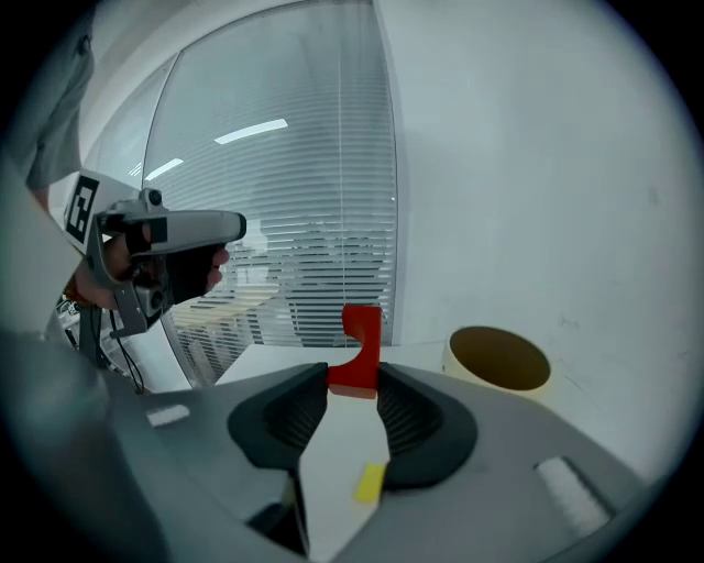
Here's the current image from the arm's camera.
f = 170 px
Input: Tell me the distance from the viewpoint to the spot at pixel x=307, y=242.
1) 77.4 cm
2) 49.3 cm
3) 20.1 cm
4) 31.5 cm
Output: 2
Input: Estimate the distance from the camera to the red block at x=369, y=359.
1) 6.1 cm
2) 10.4 cm
Output: 2
Input: Could you estimate how far the container at x=501, y=360 is from the camera?
1) 4.5 cm
2) 13.9 cm
3) 24.4 cm
4) 7.9 cm
Output: 3
Input: Between the spot at pixel x=312, y=368 and the spot at pixel x=251, y=154, what's closest to the camera?
1) the spot at pixel x=312, y=368
2) the spot at pixel x=251, y=154
Output: 1
Input: Range to the spot at pixel x=323, y=307?
1) 26.9 cm
2) 216.4 cm
3) 53.9 cm
4) 108.0 cm
Output: 3
Input: Can you tell if the spot at pixel x=376, y=238 is closer to the camera than the spot at pixel x=344, y=382?
1) No
2) Yes
Output: 1
Input: Is the gap between the camera and the spot at pixel x=276, y=241 smaller than 110 cm?
1) Yes
2) No
Output: 1
